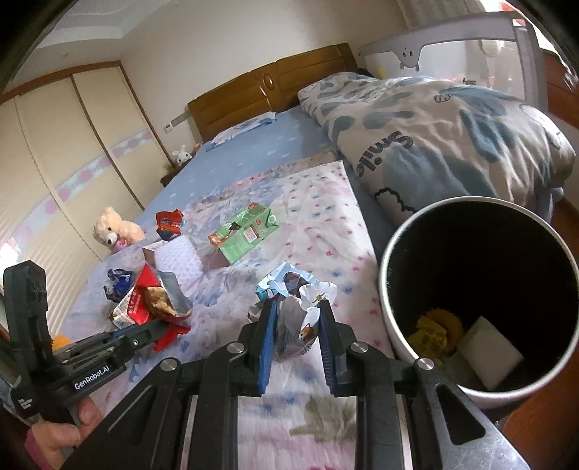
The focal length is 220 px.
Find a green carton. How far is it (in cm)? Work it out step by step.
Pixel: (236, 237)
Edge pixels: (220, 250), (271, 210)
Size in pixels = sqrt((271 - 220)^2 + (250 - 210)^2) = 65 px
Actual size ≈ 8.0 cm
Depth = focal length * actual size / size in pixels = 220 * 8.0 / 65 = 27.1 cm
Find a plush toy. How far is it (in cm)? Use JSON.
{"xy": [115, 232], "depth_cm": 54.5}
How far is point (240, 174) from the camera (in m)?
0.804
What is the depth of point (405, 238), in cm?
18.7
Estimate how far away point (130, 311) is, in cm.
15.7
